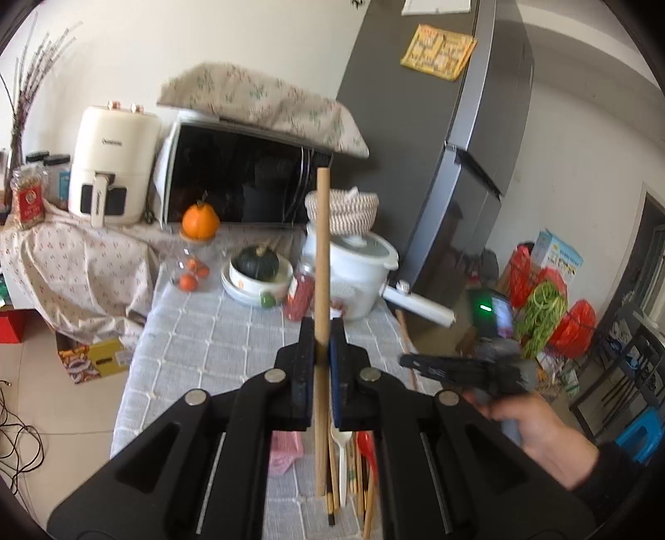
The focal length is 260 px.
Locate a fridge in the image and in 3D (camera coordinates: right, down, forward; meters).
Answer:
(465, 167), at (0.420, -0.274, 0.624)

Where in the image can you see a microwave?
(246, 182)

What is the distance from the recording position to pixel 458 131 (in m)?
0.58

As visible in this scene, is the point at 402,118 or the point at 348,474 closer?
the point at 348,474

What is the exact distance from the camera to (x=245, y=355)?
427 millimetres

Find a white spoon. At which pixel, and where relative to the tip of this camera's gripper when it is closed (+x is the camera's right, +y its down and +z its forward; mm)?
[342, 460], offset (31, 253, 155)

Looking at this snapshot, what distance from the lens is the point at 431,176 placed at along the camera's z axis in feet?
2.20

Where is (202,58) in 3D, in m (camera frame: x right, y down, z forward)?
(-0.386, -0.660, 0.566)

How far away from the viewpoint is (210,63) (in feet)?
1.23

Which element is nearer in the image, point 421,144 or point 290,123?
point 290,123

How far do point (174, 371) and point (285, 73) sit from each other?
98.4 centimetres

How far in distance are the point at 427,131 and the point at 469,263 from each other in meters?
0.78

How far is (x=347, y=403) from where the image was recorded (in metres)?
0.07

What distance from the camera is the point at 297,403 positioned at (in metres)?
0.07

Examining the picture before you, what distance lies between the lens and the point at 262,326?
510 millimetres

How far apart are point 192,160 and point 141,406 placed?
490 millimetres

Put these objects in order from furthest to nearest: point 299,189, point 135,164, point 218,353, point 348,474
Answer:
point 299,189 → point 135,164 → point 218,353 → point 348,474

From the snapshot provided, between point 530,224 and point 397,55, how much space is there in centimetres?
270.0

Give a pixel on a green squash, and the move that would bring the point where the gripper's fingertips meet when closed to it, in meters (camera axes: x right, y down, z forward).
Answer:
(255, 270), offset (-0.142, -0.015, 0.414)

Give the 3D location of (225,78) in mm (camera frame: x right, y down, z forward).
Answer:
(-202, -387, 410)

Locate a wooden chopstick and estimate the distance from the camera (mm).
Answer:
(323, 249), 116 mm

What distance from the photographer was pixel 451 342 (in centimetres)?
121.0
